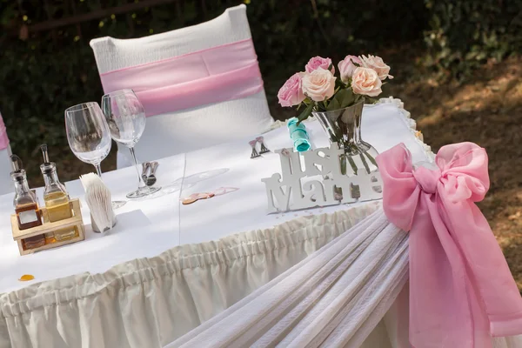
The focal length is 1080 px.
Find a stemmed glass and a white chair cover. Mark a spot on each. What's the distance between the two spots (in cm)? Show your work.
Stemmed glass: pixel (127, 128), depth ≈ 234.1 cm
White chair cover: pixel (193, 118), depth ≈ 325.8 cm
Offset across the image ≈ 11.0 cm
Depth offset = 325.8 - 234.1 = 91.7 cm
Total distance = √(offset across the image² + depth offset²) = √(11.0² + 91.7²) = 92.4 cm
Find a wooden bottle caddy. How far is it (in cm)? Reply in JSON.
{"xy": [50, 229], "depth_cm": 210.7}
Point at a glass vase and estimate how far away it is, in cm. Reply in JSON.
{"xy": [349, 138], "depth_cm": 216.0}
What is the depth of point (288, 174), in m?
2.13
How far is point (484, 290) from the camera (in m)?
1.98
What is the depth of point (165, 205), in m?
2.27
